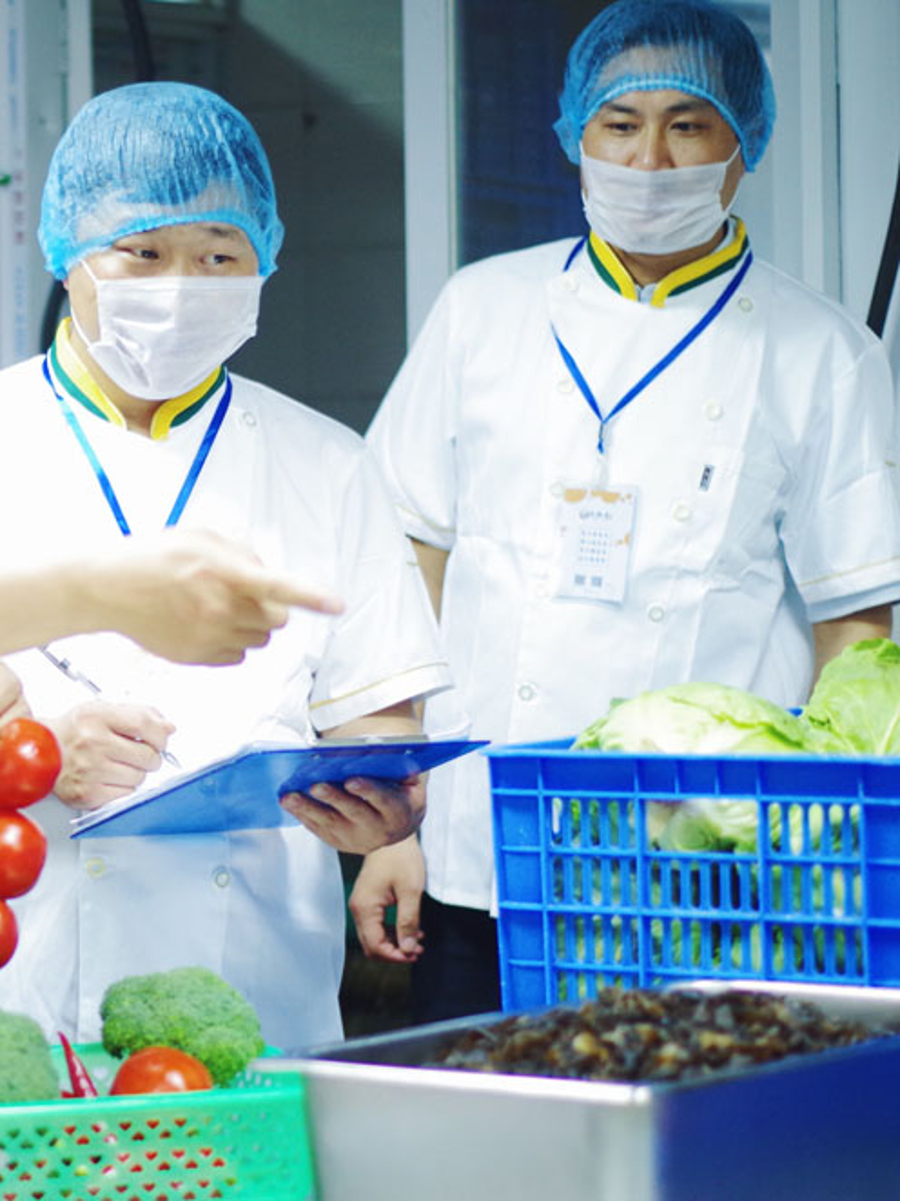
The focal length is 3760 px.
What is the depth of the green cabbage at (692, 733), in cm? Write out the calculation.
Opposite edges: (575, 747), (810, 747)
Real size: about 19.2 cm
Size in the image = 810 - 575 = 235 px
Depth = focal length * real size / size in the image = 3760 * 19.2 / 235 = 307.2 cm
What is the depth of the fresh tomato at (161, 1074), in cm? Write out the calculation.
Opposite edges: (110, 1086), (213, 1080)
Real size: about 6.8 cm
Size in the image = sqrt((213 - 110)^2 + (1086 - 1080)^2) = 103 px
Depth = focal length * real size / size in the image = 3760 * 6.8 / 103 = 248.2 cm
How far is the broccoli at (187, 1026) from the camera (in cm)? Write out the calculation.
Opposite edges: (101, 1002), (266, 1047)
Real size: about 11.7 cm
Size in the image = sqrt((266 - 101)^2 + (1047 - 1002)^2) = 171 px
Depth = focal length * real size / size in the image = 3760 * 11.7 / 171 = 257.3 cm
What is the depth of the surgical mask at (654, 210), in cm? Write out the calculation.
Opposite edges: (583, 203), (729, 212)
Real size: about 14.1 cm
Size in the image = sqrt((729 - 583)^2 + (212 - 203)^2) = 146 px
Depth = focal length * real size / size in the image = 3760 * 14.1 / 146 = 363.1 cm
